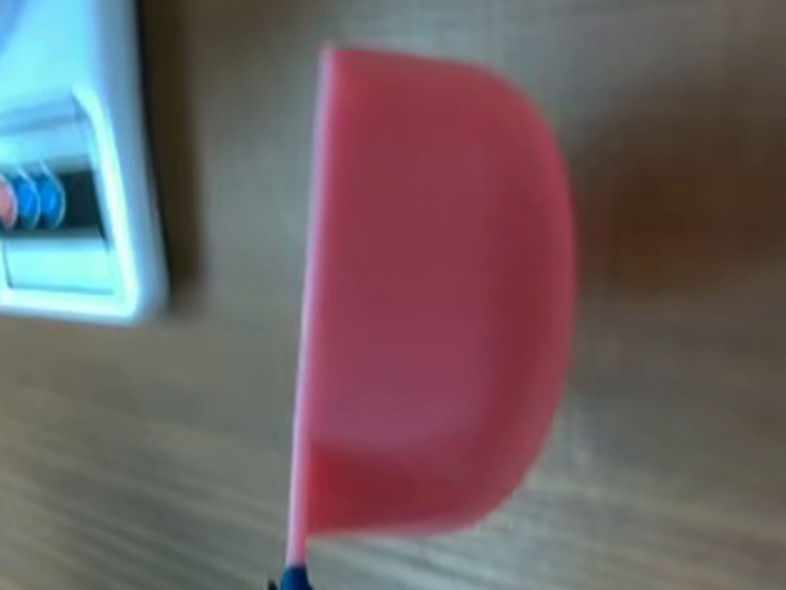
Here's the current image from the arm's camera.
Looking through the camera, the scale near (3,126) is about 25 cm away.
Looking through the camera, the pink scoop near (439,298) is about 10 cm away.
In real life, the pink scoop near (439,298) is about 6 cm long.
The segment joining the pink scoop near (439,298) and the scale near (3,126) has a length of 20 cm.
